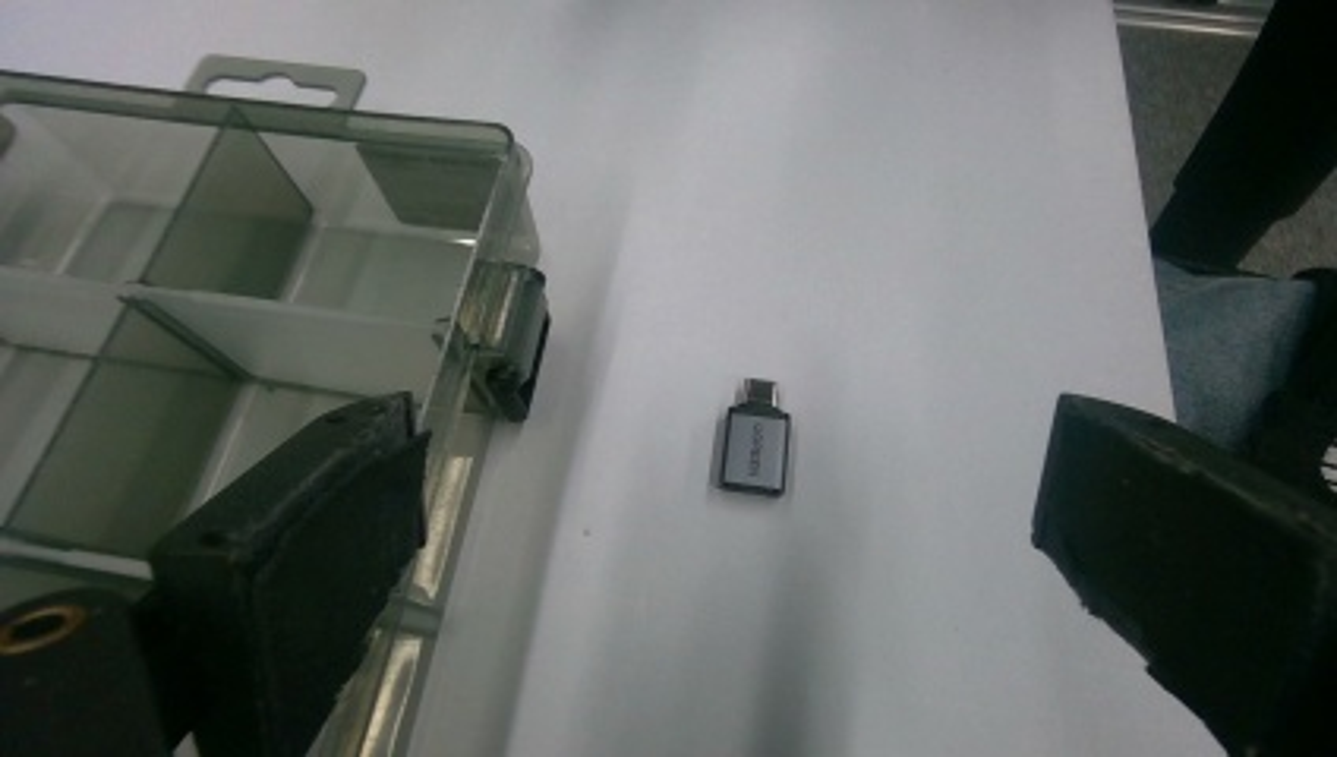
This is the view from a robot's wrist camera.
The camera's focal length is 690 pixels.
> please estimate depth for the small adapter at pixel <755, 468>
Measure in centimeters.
15 centimeters.
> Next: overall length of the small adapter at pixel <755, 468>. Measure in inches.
1 inch.
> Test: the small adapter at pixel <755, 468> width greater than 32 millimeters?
Nope.
